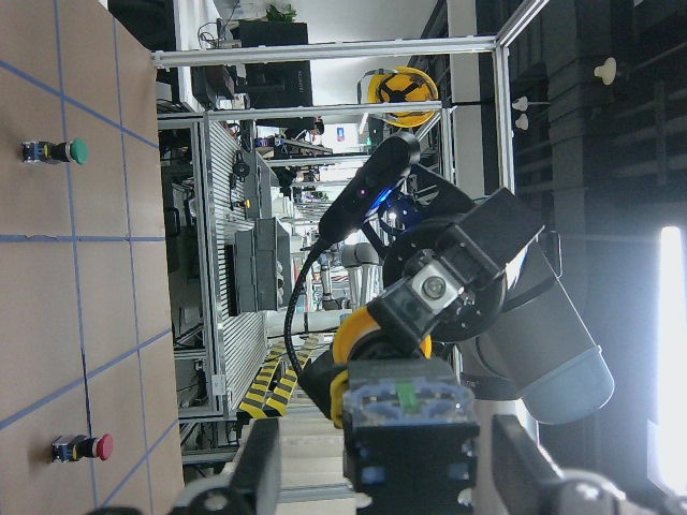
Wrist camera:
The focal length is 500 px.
Could you work out the distance between the spot at pixel (x=516, y=397) and the spot at pixel (x=233, y=459)? In m, please. -> 0.437
the depth at the spot at pixel (x=193, y=60)? In m, please. -> 1.248
What distance is there between the spot at pixel (x=350, y=348) and the spot at pixel (x=193, y=60)? In m, please. -> 1.213
How much distance separates the camera from the spot at pixel (x=210, y=115)? In m, please. -> 1.818
Which of the spot at pixel (x=350, y=348) and the spot at pixel (x=233, y=459) is the camera farther from? -> spot at pixel (x=350, y=348)
farther from camera: the spot at pixel (x=516, y=397) than the spot at pixel (x=324, y=230)? (Y/N) -> Y
Need depth of the spot at pixel (x=256, y=475) from the camera. In m, please. -> 0.129
The spot at pixel (x=210, y=115) is how far from the spot at pixel (x=324, y=230)? In m, please. -> 1.625
